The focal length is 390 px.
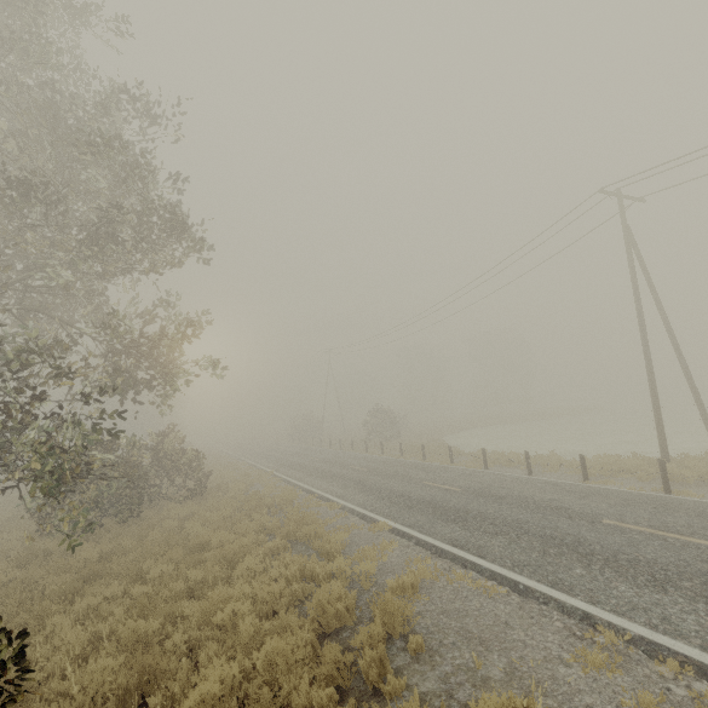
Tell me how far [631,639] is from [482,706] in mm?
2770

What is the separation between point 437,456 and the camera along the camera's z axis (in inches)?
938

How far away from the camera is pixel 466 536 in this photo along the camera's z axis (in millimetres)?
9544

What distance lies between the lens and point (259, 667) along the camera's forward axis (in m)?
5.29

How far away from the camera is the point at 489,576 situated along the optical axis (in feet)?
25.1

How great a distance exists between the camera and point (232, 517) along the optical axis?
543 inches

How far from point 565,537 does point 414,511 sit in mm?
4547

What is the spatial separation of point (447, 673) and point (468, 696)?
0.47 m

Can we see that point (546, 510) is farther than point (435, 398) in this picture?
No

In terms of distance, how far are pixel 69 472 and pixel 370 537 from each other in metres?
7.43

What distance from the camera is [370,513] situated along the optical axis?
41.4 feet

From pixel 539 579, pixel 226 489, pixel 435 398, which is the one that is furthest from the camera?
pixel 435 398

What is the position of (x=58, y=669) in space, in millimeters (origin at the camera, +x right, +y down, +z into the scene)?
(-4494, 4809, 5821)

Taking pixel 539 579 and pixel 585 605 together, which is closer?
pixel 585 605

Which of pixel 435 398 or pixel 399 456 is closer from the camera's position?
pixel 399 456

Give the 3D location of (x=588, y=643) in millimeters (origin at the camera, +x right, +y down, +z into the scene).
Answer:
(3286, 4062, 5481)

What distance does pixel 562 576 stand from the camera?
7.09 metres

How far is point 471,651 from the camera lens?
219 inches

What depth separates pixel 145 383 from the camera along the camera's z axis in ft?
44.0

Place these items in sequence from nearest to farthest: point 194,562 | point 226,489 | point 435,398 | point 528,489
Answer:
1. point 194,562
2. point 528,489
3. point 226,489
4. point 435,398

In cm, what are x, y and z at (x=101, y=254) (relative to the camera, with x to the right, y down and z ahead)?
(-682, -266, 1032)

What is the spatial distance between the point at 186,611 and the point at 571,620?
6.48m
